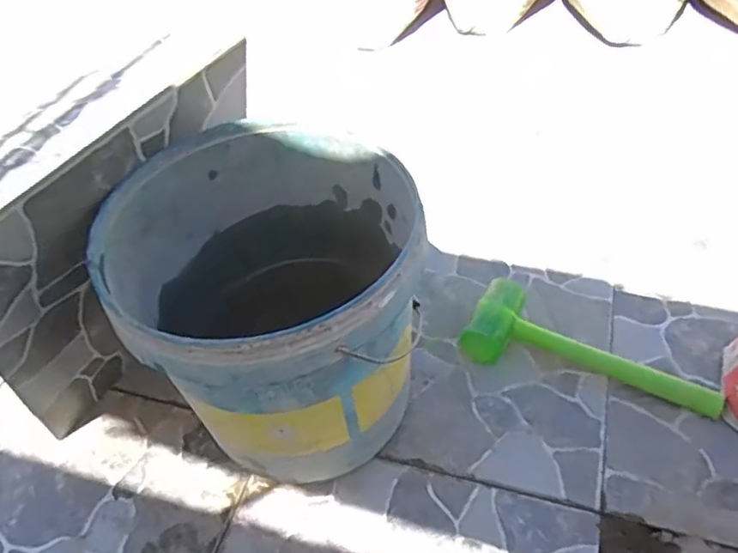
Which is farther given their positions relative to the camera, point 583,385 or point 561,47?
point 561,47

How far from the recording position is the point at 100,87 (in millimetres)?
1365

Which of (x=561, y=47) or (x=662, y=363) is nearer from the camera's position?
(x=662, y=363)

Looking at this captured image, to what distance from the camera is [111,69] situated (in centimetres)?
140.0

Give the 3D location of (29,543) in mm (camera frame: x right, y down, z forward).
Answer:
(-393, 310, 697)

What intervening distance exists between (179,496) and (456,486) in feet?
1.083

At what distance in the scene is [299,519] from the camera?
68.9 cm

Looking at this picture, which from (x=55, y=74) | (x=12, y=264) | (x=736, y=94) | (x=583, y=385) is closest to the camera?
(x=12, y=264)

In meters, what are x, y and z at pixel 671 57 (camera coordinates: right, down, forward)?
(0.662, -0.478, 1.316)

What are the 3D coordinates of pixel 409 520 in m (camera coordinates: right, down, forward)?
(0.046, 0.277, 0.683)

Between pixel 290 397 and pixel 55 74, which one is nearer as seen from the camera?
pixel 290 397

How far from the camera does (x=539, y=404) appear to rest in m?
0.763

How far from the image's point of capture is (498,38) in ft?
4.472

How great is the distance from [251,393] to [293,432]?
8.6 cm

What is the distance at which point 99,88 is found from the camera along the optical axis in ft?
4.462

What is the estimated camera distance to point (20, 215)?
20.22 inches

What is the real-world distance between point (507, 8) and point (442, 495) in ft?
3.547

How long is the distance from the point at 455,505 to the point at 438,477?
0.121 ft

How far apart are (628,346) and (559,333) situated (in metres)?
0.102

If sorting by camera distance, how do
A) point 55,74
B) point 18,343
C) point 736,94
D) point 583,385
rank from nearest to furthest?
point 18,343 → point 583,385 → point 736,94 → point 55,74

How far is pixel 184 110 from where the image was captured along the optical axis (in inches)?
25.48

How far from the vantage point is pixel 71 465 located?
0.756 meters

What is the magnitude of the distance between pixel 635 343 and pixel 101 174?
683mm
